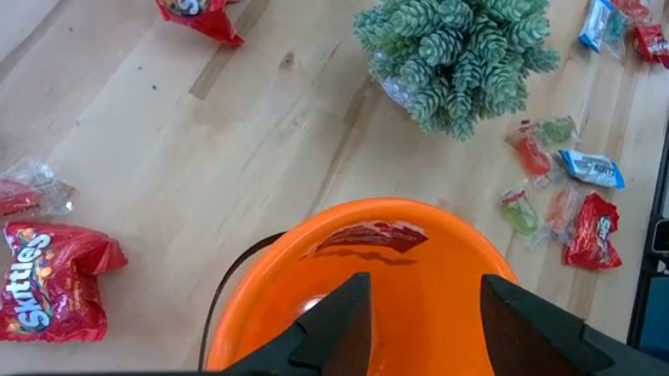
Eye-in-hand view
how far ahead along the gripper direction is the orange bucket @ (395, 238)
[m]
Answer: 0.115 m
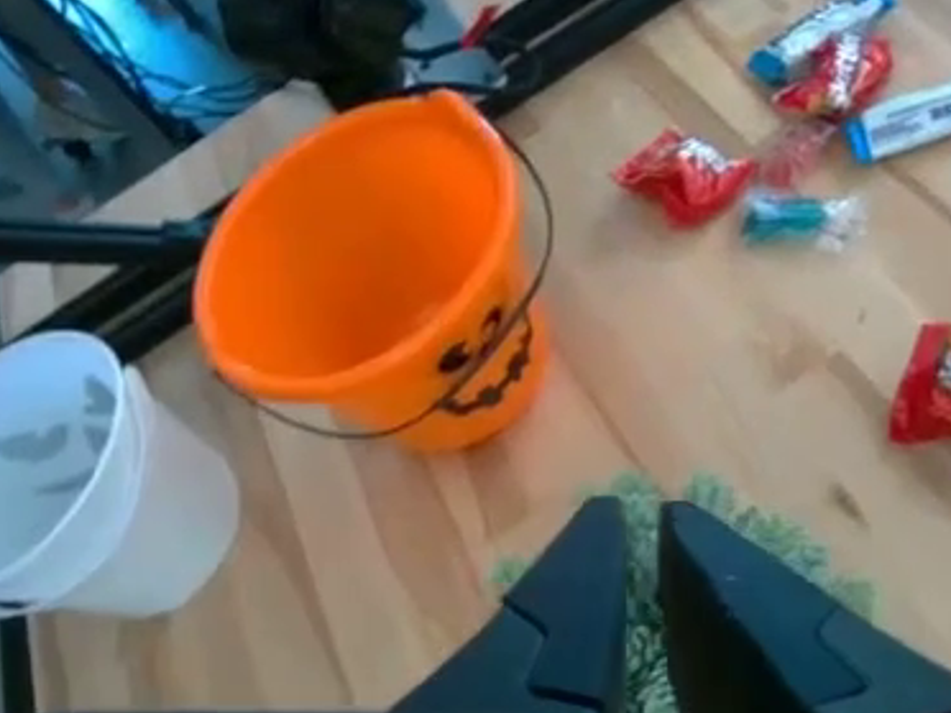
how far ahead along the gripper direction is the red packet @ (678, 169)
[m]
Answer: 0.402 m
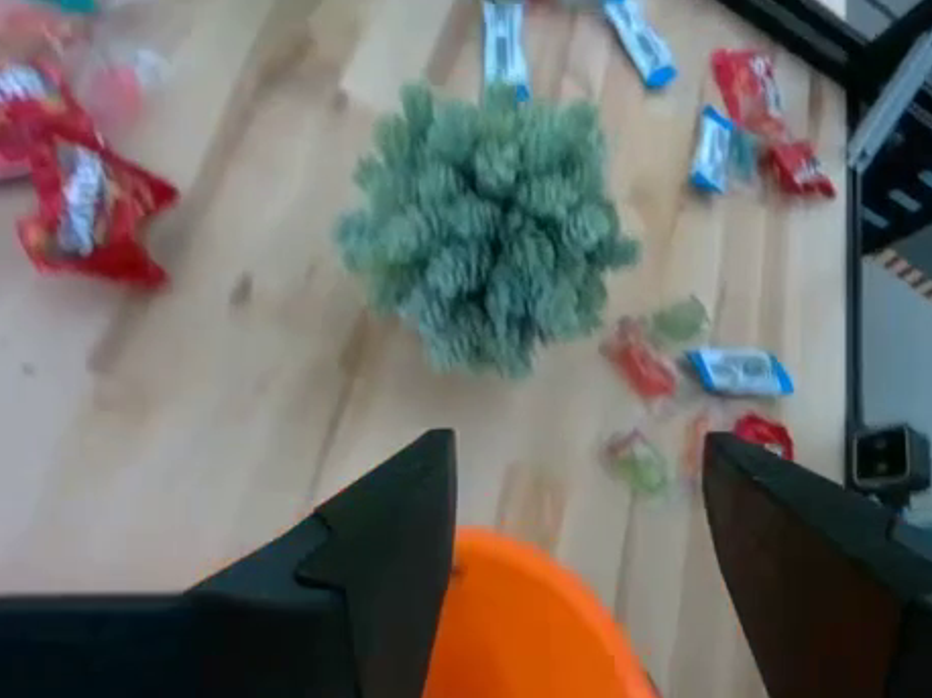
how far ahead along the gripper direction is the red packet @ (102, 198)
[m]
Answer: 0.217 m
